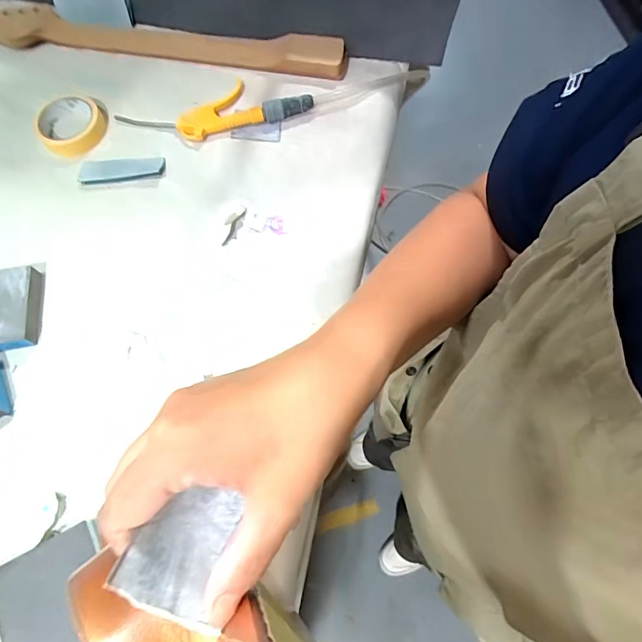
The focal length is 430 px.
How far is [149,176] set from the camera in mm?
594

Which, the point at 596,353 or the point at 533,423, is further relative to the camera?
the point at 533,423

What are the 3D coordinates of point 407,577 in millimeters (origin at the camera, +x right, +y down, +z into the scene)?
(218, 646, 1073)

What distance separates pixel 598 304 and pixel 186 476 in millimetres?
161

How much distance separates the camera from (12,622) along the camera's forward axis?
1.267ft

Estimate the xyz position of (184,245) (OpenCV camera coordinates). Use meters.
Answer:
(-0.179, -0.099, 0.558)

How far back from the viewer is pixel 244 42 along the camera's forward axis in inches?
25.36

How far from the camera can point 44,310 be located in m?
0.53

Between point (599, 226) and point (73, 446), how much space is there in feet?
1.68

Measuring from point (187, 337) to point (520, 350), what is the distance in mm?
409

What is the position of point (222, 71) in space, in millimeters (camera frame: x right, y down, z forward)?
(-156, -395, 675)

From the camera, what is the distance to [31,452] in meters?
0.47

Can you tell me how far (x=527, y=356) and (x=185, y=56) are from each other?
2.329ft

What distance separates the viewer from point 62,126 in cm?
63.8

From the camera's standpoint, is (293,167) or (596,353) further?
(293,167)

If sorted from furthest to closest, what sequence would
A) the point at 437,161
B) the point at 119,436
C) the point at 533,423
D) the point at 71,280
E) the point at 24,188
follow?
the point at 437,161 → the point at 24,188 → the point at 71,280 → the point at 119,436 → the point at 533,423

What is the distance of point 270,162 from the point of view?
0.61 m

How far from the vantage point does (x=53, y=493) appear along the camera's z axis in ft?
1.46

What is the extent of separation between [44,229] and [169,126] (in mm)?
230

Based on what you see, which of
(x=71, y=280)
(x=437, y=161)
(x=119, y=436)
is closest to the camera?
(x=119, y=436)

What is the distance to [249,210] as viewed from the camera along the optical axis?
57.7cm

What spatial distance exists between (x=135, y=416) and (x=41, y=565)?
0.511ft

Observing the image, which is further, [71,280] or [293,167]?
[293,167]
